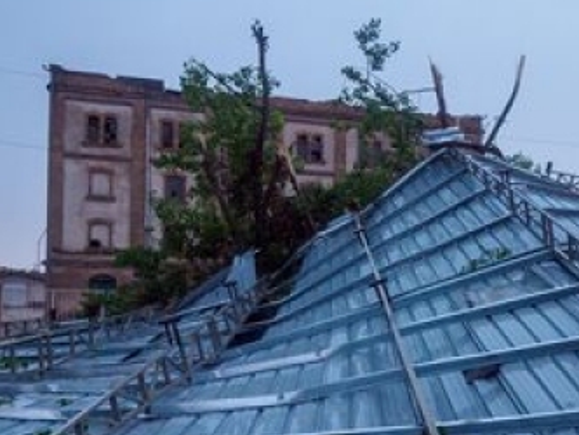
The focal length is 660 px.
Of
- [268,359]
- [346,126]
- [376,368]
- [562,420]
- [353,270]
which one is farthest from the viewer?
[346,126]

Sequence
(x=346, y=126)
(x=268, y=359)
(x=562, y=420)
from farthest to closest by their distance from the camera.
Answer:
1. (x=346, y=126)
2. (x=268, y=359)
3. (x=562, y=420)

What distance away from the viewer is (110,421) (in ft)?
24.2

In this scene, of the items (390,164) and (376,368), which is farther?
(390,164)

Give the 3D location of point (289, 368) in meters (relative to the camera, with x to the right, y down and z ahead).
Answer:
(0.01, 1.99, 8.66)

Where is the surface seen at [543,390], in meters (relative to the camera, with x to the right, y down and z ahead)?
(2.52, 1.71, 6.14)

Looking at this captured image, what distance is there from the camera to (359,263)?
12526mm

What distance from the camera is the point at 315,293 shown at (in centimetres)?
1254

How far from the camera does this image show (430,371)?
7.07m

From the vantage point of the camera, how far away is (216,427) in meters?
7.01

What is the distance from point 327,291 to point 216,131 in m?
9.02

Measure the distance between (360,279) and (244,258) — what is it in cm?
497

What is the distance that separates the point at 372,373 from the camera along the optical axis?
24.1ft

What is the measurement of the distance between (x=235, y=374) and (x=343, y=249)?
577cm

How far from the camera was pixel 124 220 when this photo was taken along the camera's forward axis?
141 ft

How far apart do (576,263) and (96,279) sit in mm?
36111

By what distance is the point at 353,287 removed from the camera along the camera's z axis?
1116cm

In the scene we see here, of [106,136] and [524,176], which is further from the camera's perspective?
[106,136]

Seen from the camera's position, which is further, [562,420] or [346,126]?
[346,126]

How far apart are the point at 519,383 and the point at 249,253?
11.1 meters

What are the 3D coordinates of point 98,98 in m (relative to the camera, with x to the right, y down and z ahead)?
(-11.22, -6.94, 43.60)

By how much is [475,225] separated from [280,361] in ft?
15.6

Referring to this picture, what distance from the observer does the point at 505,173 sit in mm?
12752
